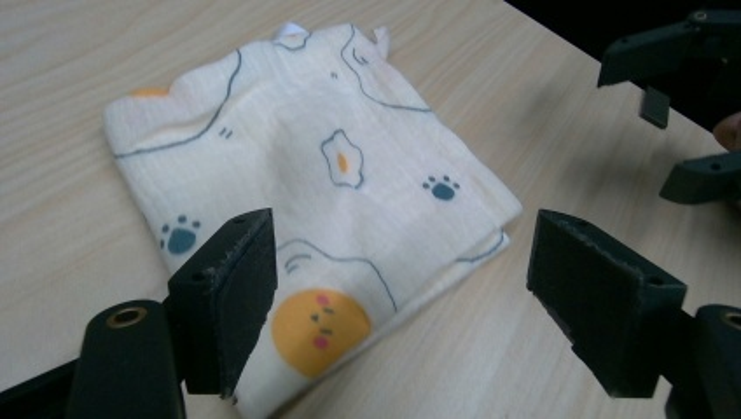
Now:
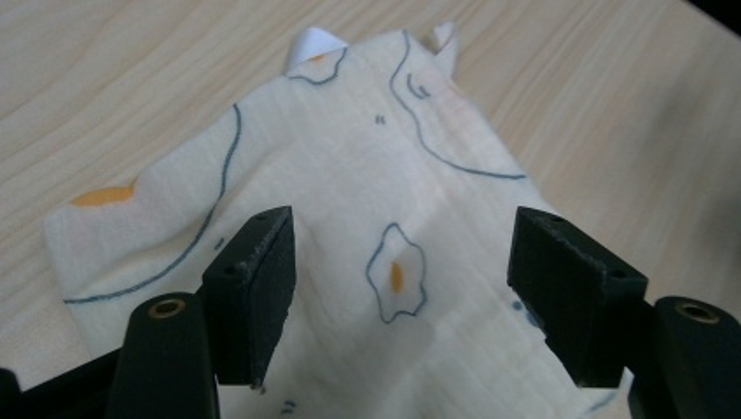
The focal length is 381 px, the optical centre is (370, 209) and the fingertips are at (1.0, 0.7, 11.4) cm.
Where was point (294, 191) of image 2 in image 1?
[274, 103]
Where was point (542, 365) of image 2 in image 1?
[443, 221]
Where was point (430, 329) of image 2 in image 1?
[366, 197]
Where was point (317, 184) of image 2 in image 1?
[290, 102]
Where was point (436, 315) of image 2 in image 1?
[370, 189]
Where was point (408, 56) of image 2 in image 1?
[353, 37]
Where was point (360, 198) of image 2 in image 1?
[319, 112]
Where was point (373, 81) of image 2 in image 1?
[329, 51]
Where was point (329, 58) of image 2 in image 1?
[300, 36]
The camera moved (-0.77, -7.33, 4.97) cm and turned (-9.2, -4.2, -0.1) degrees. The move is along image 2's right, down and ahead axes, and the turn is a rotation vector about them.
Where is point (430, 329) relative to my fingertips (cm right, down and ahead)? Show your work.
Match in image 1: (366, 197)
Lens distortion: small
Without the rotation = (366, 197) rotated by (9.2, 4.2, 0.1) degrees = (394, 135)
Shift in y = 135 - 329 = -194 px
Pixels from centre = 135 - 209 = -74 px
Depth = (focal length * move down - pixels from centre * move ahead) / shift = (381 * (-7.33) - (-74) * 4.97) / (-194) = (-2792.73 - (-367.78)) / (-194) = -2424.95 / (-194) = 12.5 cm
Right of the camera = (x - centre x) * depth / focal length = (430 - 370) * 12.5 / 381 = 2.0 cm
Down from the camera = (y - centre y) * depth / focal length = (329 - 209) * 12.5 / 381 = 3.9 cm
From the fingertips = (right, down, depth) - fingertips = (2.0, 3.9, 12.5) - (1.0, 0.7, 11.4) = (1.0, 3.2, 1.1) cm
Between the fingers? no
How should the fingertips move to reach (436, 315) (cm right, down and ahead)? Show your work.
Match in image 1: (370, 189)
Lens distortion: small
Without the rotation = (370, 189) rotated by (9.2, 4.2, 0.1) degrees = (398, 126)
Shift in y = 126 - 315 = -189 px
Pixels from centre = 126 - 209 = -83 px
Depth = (focal length * move down - pixels from centre * move ahead) / shift = (381 * (-7.33) - (-83) * 4.97) / (-189) = (-2792.73 - (-412.51)) / (-189) = -2380.22 / (-189) = 12.6 cm
Right of the camera = (x - centre x) * depth / focal length = (436 - 370) * 12.6 / 381 = 2.2 cm
Down from the camera = (y - centre y) * depth / focal length = (315 - 209) * 12.6 / 381 = 3.5 cm
From the fingertips = (right, down, depth) - fingertips = (2.2, 3.5, 12.6) - (1.0, 0.7, 11.4) = (1.2, 2.8, 1.2) cm
Between the fingers? no
